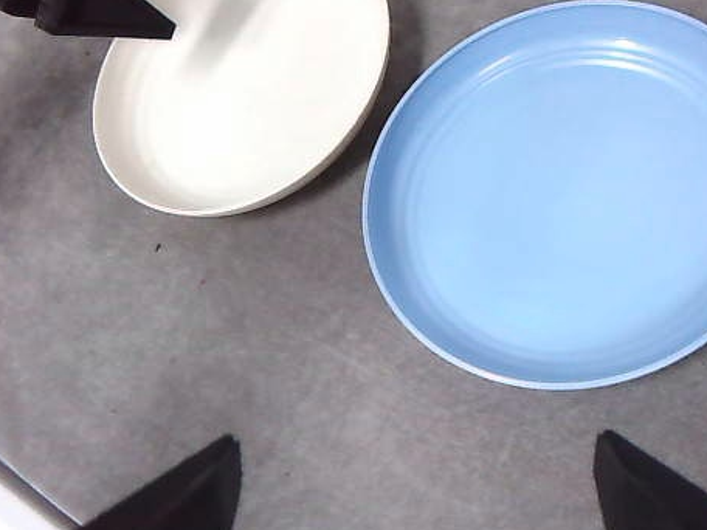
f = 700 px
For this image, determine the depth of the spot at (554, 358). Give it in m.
Its depth is about 0.312 metres.
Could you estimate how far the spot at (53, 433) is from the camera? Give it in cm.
Roughly 41.8 centimetres.
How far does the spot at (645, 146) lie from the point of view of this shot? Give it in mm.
It's about 331 millimetres away.
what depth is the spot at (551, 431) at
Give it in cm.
It's about 30.9 centimetres away.
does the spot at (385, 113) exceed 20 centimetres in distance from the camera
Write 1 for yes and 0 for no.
1
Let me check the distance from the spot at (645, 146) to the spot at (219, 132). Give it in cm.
Roughly 25.1 centimetres.
